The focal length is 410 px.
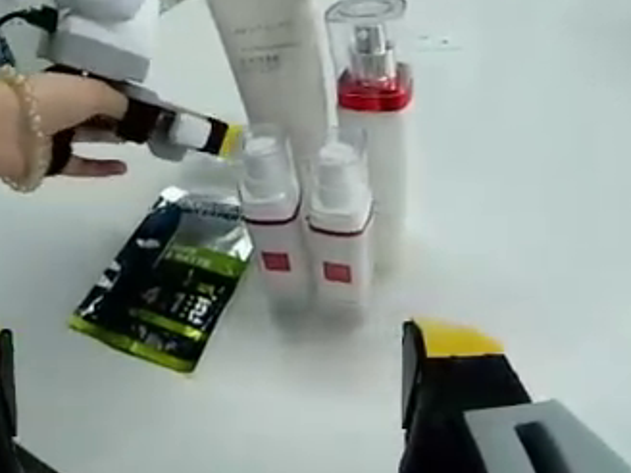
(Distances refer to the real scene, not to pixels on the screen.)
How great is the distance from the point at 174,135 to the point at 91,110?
59 millimetres

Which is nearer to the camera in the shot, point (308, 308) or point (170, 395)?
point (170, 395)

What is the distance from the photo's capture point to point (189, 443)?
20.4 cm

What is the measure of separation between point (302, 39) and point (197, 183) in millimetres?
219

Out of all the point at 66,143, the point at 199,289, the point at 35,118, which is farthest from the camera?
the point at 199,289

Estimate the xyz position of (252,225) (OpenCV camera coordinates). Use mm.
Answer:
(-32, -5, 210)

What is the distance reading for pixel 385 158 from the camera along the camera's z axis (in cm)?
21.1

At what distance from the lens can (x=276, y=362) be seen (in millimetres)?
240

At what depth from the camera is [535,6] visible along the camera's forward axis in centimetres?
60.8

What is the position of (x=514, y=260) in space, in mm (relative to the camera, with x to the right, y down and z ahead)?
(143, 23, 266)

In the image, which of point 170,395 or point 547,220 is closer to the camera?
point 170,395

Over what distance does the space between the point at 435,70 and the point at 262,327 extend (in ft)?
1.261

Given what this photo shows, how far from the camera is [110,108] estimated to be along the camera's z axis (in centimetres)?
22.2

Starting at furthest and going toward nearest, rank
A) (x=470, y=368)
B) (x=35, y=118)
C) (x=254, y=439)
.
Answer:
1. (x=254, y=439)
2. (x=35, y=118)
3. (x=470, y=368)

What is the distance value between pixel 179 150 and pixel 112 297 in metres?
0.123

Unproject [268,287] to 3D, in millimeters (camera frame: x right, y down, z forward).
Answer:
(-28, 31, 248)

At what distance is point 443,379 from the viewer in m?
0.094

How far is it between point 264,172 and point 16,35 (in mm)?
3828

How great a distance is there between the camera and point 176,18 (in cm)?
88.8

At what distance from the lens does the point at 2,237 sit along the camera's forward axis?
34.3 cm

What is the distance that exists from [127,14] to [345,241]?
18.8 centimetres

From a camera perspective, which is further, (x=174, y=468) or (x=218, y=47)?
(x=218, y=47)

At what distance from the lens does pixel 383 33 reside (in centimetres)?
17.4
